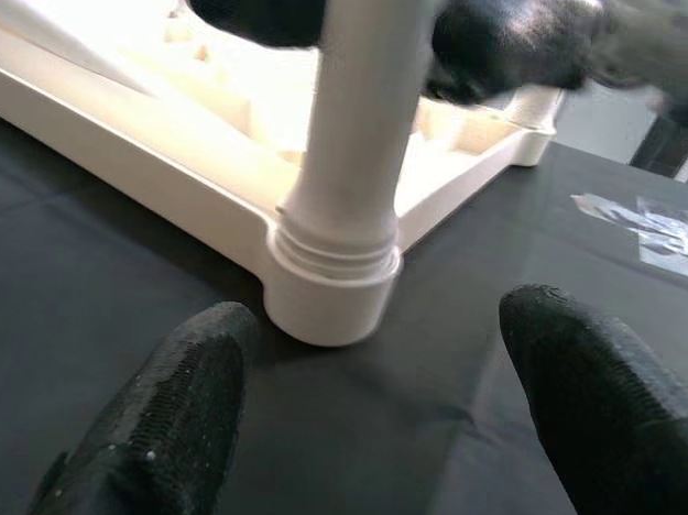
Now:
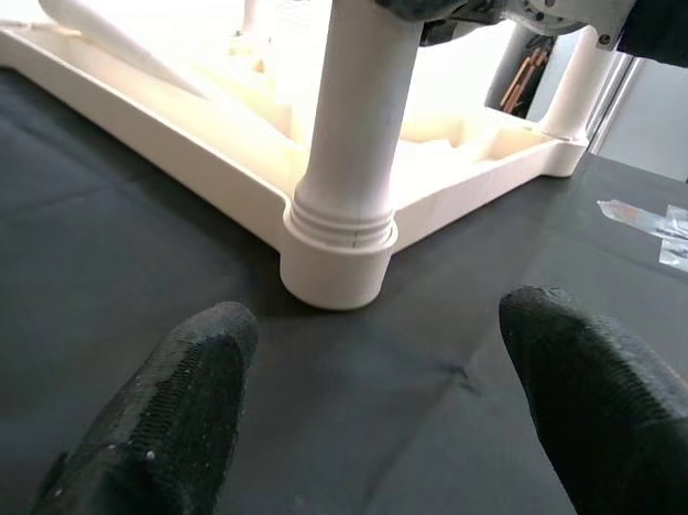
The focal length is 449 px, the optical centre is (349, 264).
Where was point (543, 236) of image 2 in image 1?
[525, 236]
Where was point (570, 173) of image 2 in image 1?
[536, 162]
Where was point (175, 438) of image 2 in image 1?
on the gripper
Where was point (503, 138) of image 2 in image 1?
[471, 128]
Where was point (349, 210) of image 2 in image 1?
[350, 238]
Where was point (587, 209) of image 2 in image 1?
[563, 205]
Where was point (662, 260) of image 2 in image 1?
[642, 258]
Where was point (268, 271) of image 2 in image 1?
[246, 302]
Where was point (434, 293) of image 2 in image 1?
[432, 314]
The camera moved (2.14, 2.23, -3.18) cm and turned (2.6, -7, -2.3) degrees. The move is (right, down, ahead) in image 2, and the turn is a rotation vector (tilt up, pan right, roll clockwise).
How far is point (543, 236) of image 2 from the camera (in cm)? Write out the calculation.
Same point in image 1: (525, 236)
Lens distortion: small
Corrected for the turn = (525, 236) rotated by (-2.6, 7, 2.3) degrees = (592, 264)
Disparity in x = 592 − 543 = 49 px
Pixels from centre = 592 − 349 = 243 px
Depth = (focal length × move right − pixels from centre × move ahead) ÷ disparity = (449 × 2.14 − 243 × (-3.18)) ÷ 49 = (960.86 − (-772.74)) ÷ 49 = 1733.6 ÷ 49 = 35.4 cm
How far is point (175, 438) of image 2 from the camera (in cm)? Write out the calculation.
Same point in image 1: it moves with the camera, so can't triangulate
Estimated depth ≈ 6.1 cm
